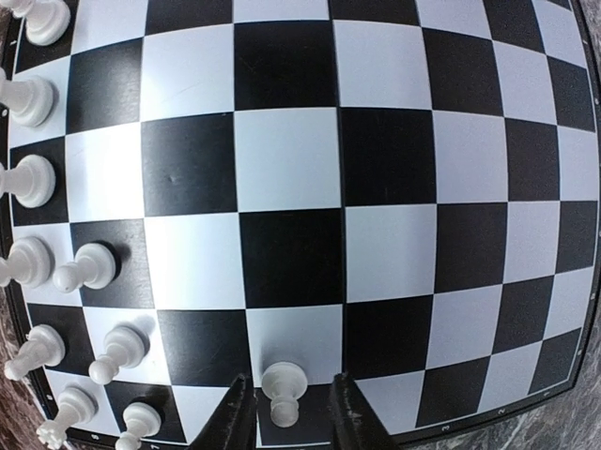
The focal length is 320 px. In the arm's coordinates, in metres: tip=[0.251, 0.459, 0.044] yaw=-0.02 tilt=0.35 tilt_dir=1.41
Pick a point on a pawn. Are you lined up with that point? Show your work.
Pawn: pixel (284, 398)
Where the gripper would land: (292, 389)
Offset right in the picture: about -0.003 m
Offset up in the picture: about -0.003 m
Picture right, in the arm's axes = (cos(yaw), sin(yaw)) = (cos(-0.02), sin(-0.02)) = (1.000, -0.020)
Picture up, in the arm's axes = (-sin(yaw), cos(yaw)) = (0.020, 1.000)
Move = offset right * picture right + offset up * picture up = -0.003 * (1.000, -0.020) + (-0.003) * (0.020, 1.000) = (-0.003, -0.003) m
Target = tip + move = (0.251, 0.459) + (-0.003, -0.003) = (0.248, 0.456) m
Length of the move = sqrt((-0.003)^2 + (-0.003)^2) = 0.004 m
Lined up (within 0.02 m)? 0.004 < 0.02, so yes
